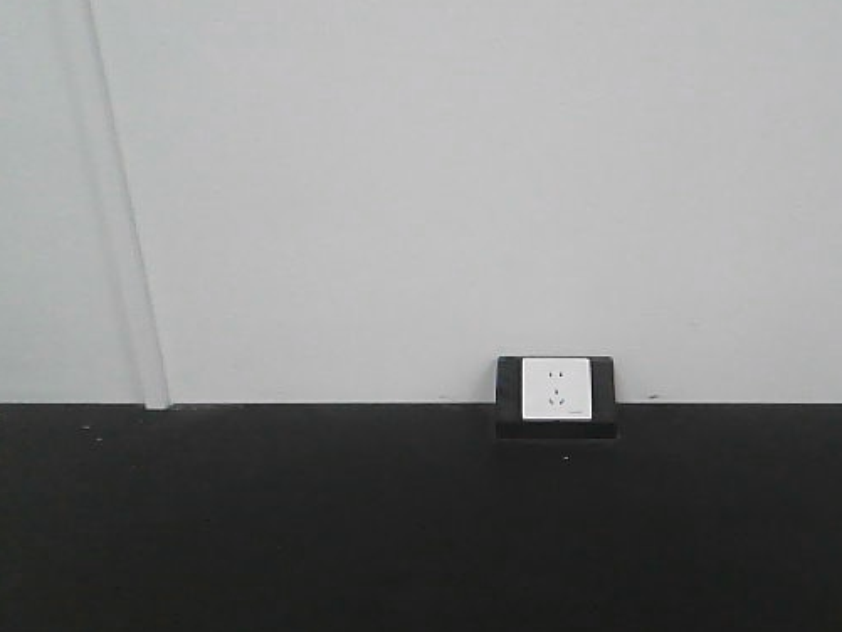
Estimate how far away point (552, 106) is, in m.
0.924
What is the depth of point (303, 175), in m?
0.954
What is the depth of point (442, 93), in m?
0.917
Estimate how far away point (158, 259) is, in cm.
100.5
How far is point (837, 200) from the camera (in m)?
0.975
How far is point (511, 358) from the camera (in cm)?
105.0
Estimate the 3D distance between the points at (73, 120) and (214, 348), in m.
0.305
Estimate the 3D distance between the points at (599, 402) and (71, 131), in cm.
67.7
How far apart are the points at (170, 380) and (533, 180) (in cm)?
53.7
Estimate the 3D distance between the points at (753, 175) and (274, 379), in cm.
64.5
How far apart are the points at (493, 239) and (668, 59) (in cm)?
28.2
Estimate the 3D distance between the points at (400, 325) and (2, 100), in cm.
49.9
